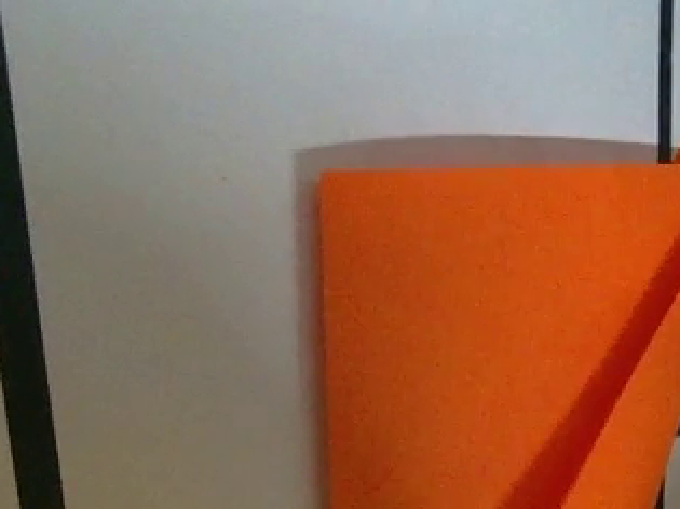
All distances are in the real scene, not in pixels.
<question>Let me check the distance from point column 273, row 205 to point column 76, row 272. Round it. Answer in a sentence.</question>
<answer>My estimate is 2 cm.</answer>
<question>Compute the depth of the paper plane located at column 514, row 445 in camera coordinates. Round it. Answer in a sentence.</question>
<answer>Its depth is about 11 cm.</answer>
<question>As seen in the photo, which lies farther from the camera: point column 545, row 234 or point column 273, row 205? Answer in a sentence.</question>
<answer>That would be point column 545, row 234.</answer>
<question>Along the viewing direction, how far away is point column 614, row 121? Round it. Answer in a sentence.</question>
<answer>I'd estimate 13 cm.</answer>
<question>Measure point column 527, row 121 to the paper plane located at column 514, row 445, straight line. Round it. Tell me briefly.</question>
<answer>4 cm</answer>
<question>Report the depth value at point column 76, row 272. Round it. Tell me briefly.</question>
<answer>8 cm, roughly.</answer>
